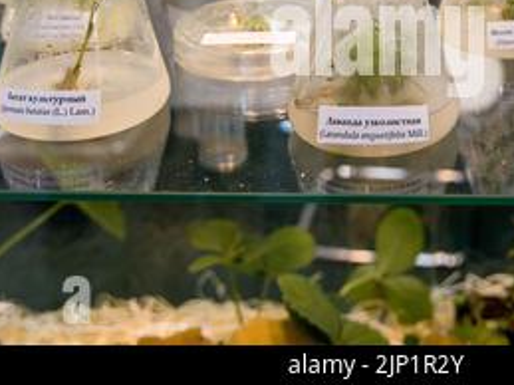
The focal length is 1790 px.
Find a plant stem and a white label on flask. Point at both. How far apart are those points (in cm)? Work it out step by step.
Plant stem: pixel (4, 251), depth ≈ 94.4 cm
White label on flask: pixel (374, 126), depth ≈ 76.9 cm
Gap across the image ≈ 20.8 cm
Depth gap = 94.4 − 76.9 = 17.5 cm
Total distance = √(gap across the image² + depth gap²) = √(20.8² + 17.5²) = 27.2 cm
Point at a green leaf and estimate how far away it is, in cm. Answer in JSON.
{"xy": [282, 253], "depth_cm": 95.2}
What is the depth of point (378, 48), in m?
0.784
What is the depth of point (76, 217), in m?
0.943
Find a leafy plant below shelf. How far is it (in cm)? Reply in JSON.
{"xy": [249, 253], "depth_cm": 94.4}
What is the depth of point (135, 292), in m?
0.938
